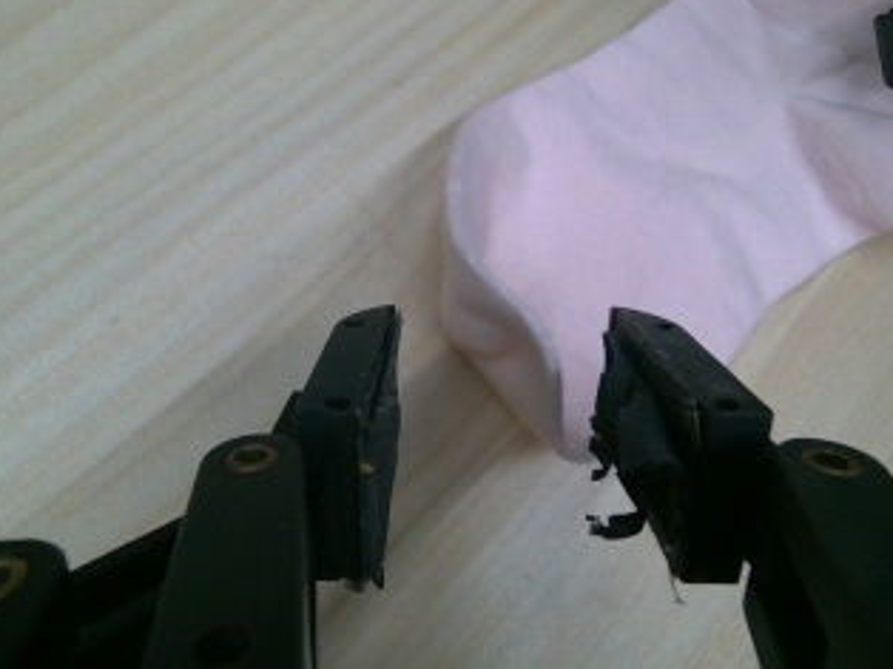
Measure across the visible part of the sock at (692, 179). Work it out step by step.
Actual size ≈ 7.8 cm
Opposite edges: (607, 50), (774, 301)
Size in pixels = √((774 − 607)² + (301 − 50)²) = 301 px
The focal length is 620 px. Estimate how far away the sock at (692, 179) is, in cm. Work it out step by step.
Depth = focal length × actual size ÷ size in pixels = 620 × 7.8 ÷ 301 = 16.1 cm
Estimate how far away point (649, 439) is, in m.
0.08
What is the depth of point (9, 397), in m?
0.11
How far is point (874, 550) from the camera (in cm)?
5.5
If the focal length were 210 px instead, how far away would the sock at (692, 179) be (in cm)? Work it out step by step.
Depth = focal length × actual size ÷ size in pixels = 210 × 7.8 ÷ 301 = 5.4 cm
